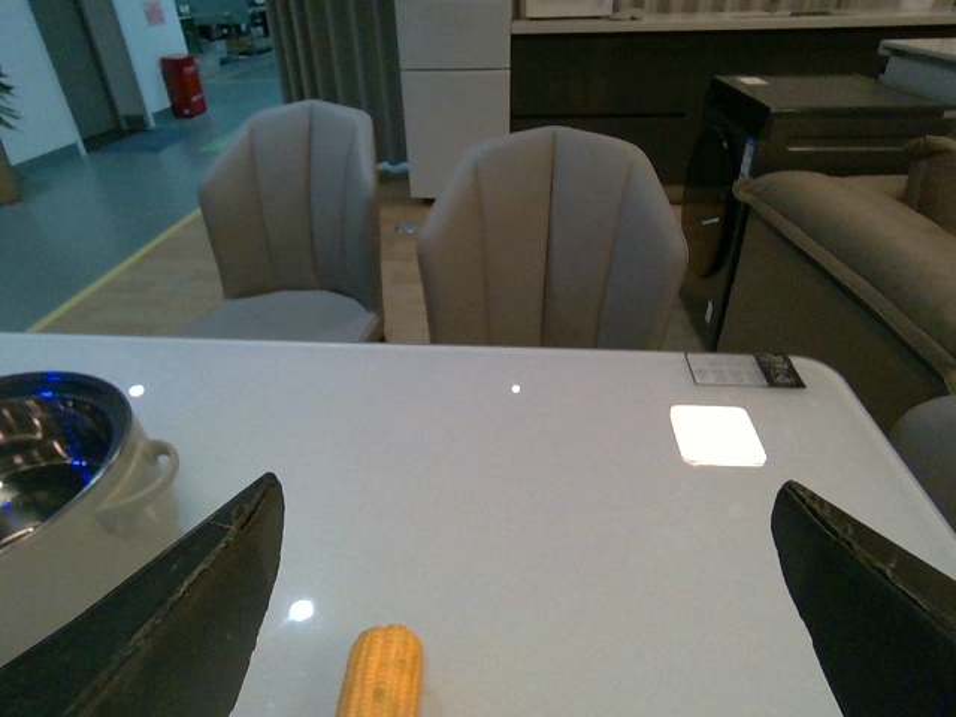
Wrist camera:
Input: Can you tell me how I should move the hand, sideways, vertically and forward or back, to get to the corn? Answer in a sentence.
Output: To touch the corn, the robot must shift its gripper 69 mm to the left, 289 mm down and 152 mm forward.
